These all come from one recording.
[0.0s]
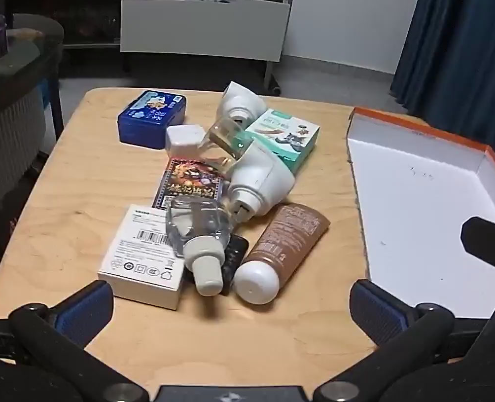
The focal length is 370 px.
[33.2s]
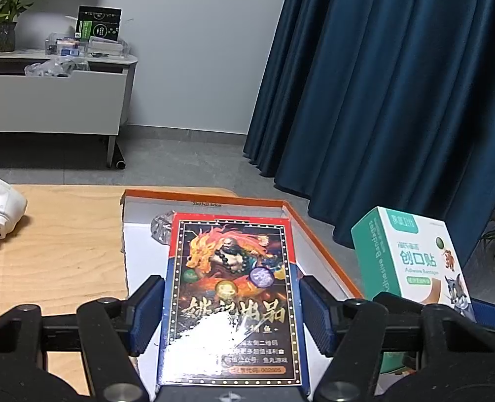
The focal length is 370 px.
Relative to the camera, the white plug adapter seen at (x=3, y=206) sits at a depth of 0.35 m.
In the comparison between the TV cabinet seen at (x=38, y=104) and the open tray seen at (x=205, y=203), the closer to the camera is the open tray.
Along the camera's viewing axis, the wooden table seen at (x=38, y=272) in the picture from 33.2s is 0.33 m out.
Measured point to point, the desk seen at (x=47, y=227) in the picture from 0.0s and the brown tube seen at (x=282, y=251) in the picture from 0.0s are 0.20 m apart.
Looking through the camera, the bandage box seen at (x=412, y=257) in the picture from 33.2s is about 0.21 m away.
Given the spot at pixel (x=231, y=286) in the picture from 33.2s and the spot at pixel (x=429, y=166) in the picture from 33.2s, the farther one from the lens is the spot at pixel (x=429, y=166) in the picture from 33.2s.
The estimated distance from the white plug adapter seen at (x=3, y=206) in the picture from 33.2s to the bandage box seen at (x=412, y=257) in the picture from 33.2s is 0.40 m.
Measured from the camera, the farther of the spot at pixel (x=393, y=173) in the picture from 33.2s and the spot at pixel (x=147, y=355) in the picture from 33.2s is the spot at pixel (x=393, y=173) in the picture from 33.2s.
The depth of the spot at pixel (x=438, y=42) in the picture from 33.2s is 1.01 m.
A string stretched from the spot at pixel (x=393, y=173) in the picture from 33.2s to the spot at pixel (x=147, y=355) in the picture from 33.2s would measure 1.14 m.
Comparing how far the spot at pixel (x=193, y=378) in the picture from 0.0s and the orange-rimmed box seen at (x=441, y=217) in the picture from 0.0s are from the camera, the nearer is the spot at pixel (x=193, y=378) in the picture from 0.0s.
